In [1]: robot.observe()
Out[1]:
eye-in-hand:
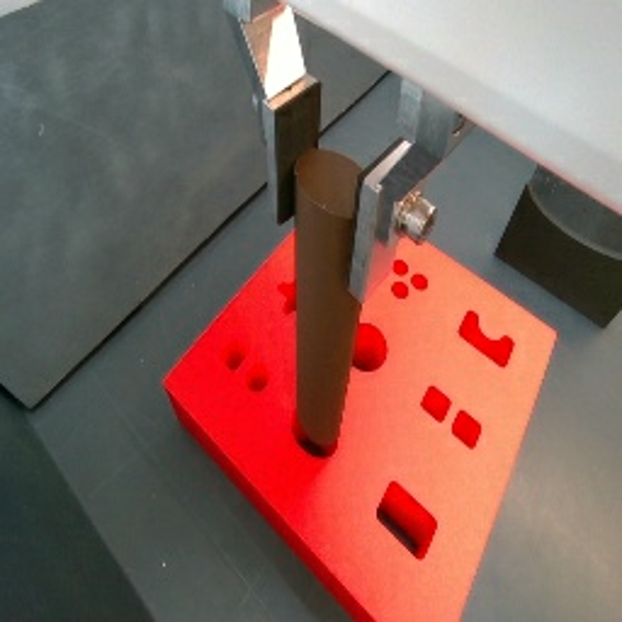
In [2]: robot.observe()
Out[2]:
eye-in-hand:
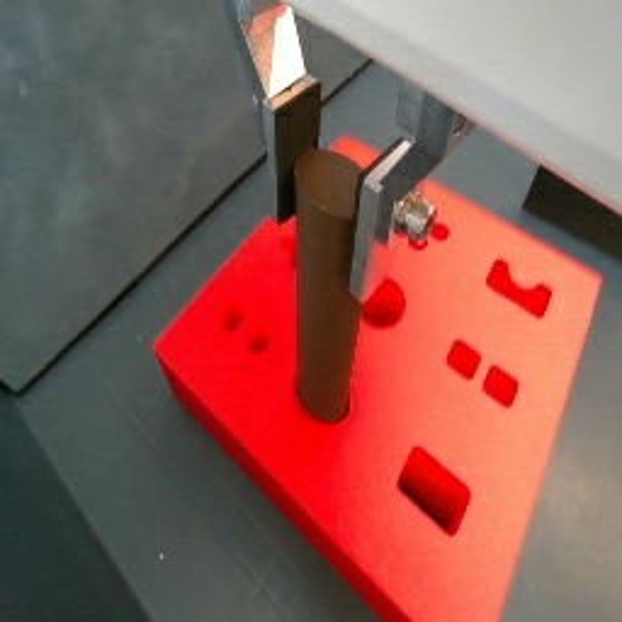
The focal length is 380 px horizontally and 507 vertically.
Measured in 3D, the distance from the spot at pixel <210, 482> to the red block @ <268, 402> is 69mm.
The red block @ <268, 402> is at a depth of 237mm.
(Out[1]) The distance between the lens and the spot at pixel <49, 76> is 322mm.
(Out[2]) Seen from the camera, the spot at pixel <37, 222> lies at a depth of 301mm.
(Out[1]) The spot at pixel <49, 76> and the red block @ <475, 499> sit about 418mm from each other.
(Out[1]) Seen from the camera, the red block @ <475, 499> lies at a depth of 252mm.
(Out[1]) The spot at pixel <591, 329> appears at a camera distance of 380mm.
